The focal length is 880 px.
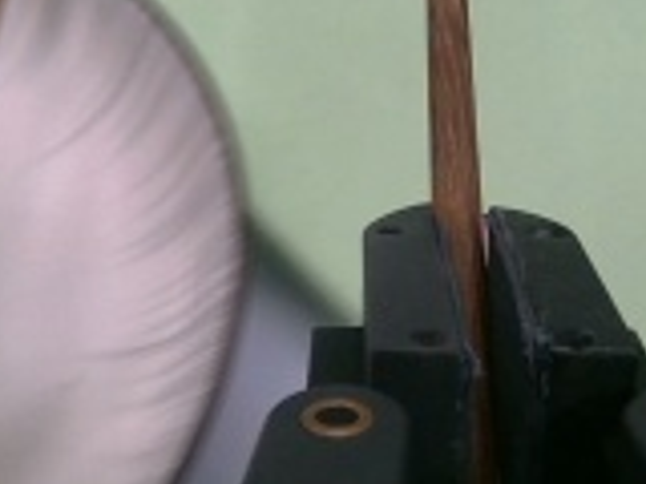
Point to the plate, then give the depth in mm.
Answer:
[106, 248], 162 mm

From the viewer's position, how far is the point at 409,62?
0.209 meters

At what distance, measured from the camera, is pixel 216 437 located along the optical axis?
155mm

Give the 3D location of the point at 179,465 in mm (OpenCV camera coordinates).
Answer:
(-19, 30, 117)

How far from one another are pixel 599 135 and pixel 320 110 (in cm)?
6.6

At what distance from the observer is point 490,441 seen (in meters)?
0.090

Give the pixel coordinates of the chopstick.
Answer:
[450, 90]

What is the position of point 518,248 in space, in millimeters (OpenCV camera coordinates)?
(22, 1, 97)

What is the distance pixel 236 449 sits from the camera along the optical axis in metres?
0.154

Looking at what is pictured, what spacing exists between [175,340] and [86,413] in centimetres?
1.9

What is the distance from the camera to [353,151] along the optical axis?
193 mm

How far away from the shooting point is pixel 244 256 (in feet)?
0.450

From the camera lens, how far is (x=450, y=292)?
89 mm

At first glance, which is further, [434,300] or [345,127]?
[345,127]

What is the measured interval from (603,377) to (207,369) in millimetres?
66

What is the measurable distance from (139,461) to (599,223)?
0.114 m

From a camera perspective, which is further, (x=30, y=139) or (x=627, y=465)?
(x=30, y=139)

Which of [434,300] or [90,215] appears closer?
[434,300]

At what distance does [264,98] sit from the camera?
0.653 feet
